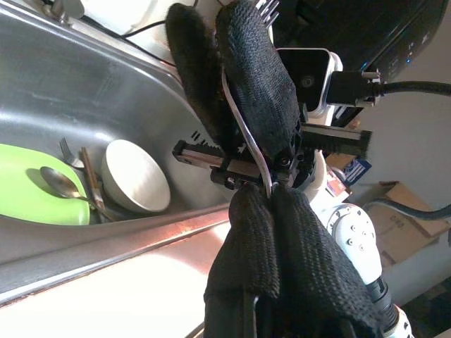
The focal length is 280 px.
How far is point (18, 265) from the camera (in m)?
0.157
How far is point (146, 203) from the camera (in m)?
0.530
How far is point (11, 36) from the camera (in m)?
0.393
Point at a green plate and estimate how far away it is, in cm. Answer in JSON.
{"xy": [32, 193], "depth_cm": 39.0}
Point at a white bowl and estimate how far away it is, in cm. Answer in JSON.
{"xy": [136, 177], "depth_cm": 56.3}
